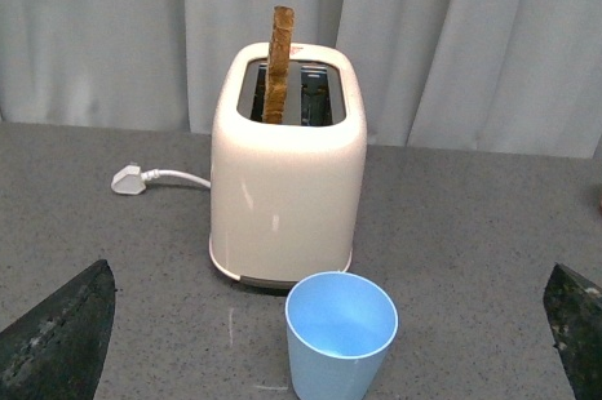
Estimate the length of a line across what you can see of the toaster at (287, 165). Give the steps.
Physical span ≈ 12.4 cm
Opposite edges: (212, 163), (363, 168)
Span in pixels = √((363 − 212)² + (168 − 163)²) = 151 px
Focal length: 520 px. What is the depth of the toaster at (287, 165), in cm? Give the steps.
Depth = focal length × physical span / span in pixels = 520 × 12.4 / 151 = 42.7 cm
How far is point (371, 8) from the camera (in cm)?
61.6
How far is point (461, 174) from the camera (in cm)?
67.9
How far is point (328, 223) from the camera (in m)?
0.436
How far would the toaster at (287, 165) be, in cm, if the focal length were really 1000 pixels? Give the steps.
Depth = focal length × physical span / span in pixels = 1000 × 12.4 / 151 = 82.1 cm
